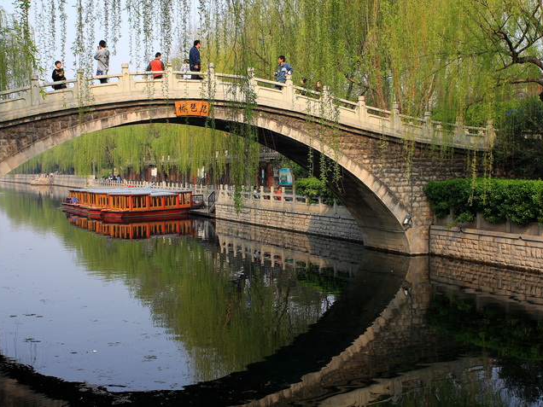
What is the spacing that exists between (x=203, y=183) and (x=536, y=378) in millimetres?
31274

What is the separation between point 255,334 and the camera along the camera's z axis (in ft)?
29.9

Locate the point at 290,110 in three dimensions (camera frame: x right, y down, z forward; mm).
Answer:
(415, -2013, 12852)

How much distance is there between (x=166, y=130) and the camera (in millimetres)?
30652

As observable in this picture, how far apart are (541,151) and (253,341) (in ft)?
29.4

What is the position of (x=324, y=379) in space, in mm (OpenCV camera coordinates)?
(655, 2160, 7297)

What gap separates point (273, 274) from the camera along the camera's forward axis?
45.3 ft

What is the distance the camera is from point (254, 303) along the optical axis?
10961 mm

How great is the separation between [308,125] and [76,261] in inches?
282

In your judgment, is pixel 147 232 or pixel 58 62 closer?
pixel 58 62

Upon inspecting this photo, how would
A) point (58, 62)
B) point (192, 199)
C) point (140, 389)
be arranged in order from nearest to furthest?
1. point (140, 389)
2. point (58, 62)
3. point (192, 199)

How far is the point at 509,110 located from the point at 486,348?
7.45m

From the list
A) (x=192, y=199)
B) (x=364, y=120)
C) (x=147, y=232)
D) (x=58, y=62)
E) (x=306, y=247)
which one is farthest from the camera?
(x=192, y=199)

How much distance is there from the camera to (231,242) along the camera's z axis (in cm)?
1912

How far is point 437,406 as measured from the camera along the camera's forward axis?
649 centimetres

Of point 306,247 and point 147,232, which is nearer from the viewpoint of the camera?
point 306,247

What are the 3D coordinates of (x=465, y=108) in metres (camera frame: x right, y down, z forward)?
(4.39, -2.14, 13.43)

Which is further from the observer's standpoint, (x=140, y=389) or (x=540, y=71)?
(x=540, y=71)

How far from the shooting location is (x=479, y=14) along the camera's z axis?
12.3m

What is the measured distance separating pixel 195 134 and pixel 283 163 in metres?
4.84

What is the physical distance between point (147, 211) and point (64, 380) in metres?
19.8

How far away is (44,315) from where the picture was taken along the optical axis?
994 centimetres

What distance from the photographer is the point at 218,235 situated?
21.1m
